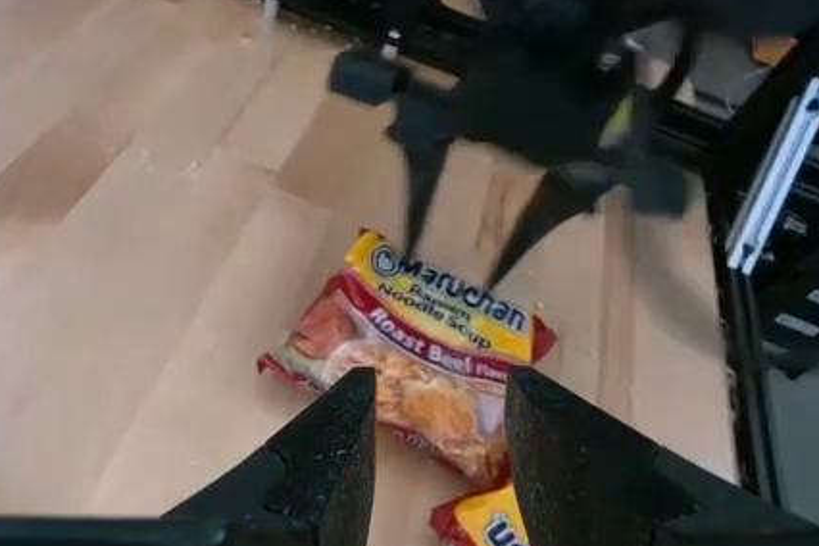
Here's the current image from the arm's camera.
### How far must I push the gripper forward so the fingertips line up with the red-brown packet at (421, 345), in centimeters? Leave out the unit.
20.0

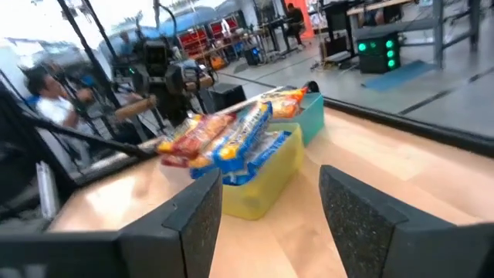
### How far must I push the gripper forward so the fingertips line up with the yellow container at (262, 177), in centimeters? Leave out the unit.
21.8

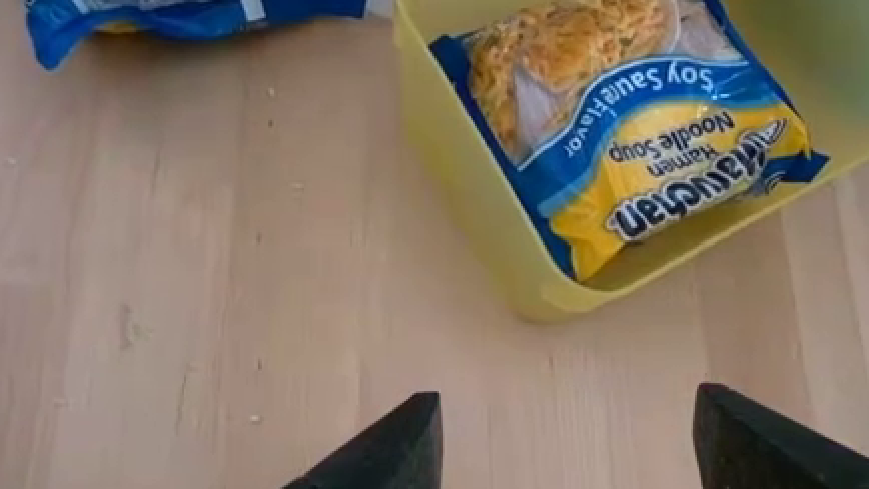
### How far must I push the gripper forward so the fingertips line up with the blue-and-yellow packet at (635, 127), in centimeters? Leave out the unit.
16.1

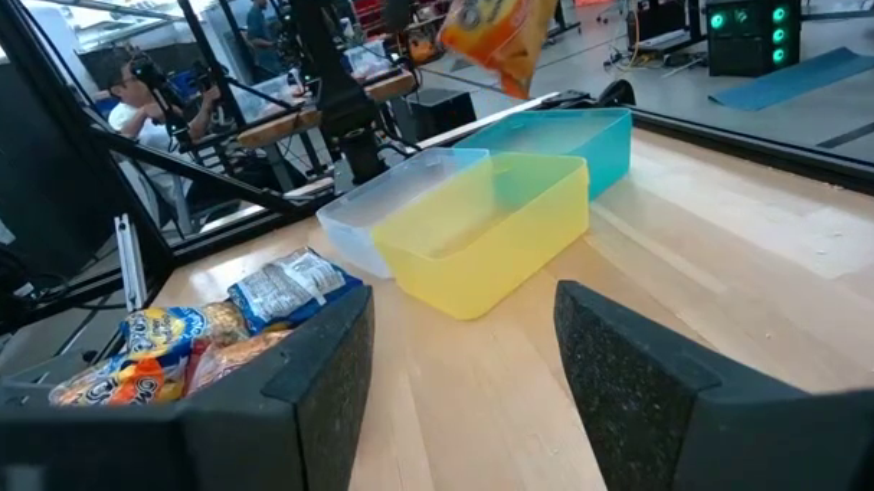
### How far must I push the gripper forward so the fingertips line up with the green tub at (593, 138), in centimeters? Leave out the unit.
38.4

